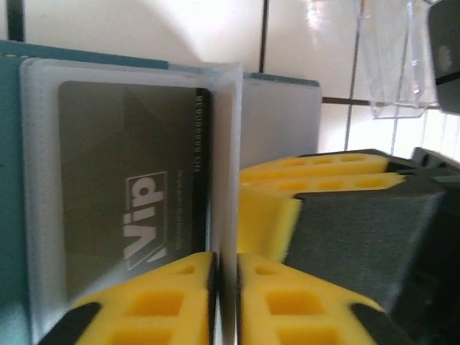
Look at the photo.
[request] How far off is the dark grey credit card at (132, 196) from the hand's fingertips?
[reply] 3.5cm.
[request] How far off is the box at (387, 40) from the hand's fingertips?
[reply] 23.4cm.
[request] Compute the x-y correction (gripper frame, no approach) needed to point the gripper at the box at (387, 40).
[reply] 12.6cm to the right; 3.6cm up.
